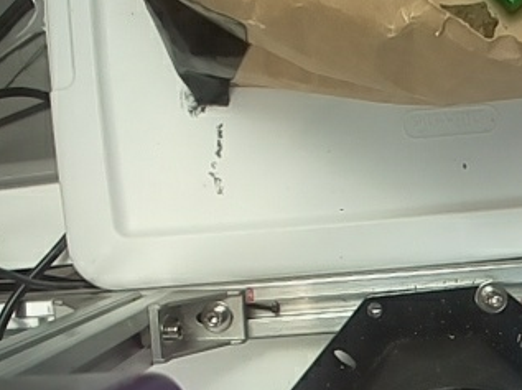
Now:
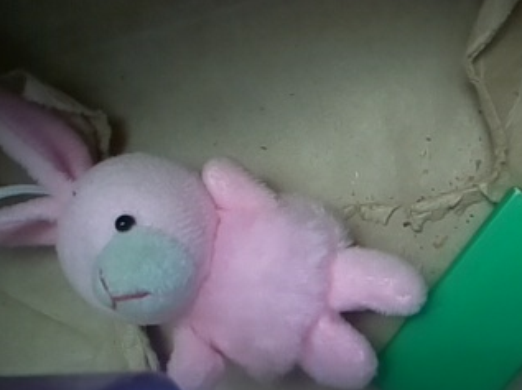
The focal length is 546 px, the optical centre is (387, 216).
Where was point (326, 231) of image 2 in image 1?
out of view
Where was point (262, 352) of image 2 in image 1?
out of view
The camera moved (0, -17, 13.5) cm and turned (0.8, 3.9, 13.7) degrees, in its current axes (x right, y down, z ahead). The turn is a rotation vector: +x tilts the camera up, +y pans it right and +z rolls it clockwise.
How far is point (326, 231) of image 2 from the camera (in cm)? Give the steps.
In image 1: out of view, so can't triangulate
Depth ≈ 12.3 cm
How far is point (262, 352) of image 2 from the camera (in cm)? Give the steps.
In image 1: out of view, so can't triangulate
Depth ≈ 11.9 cm
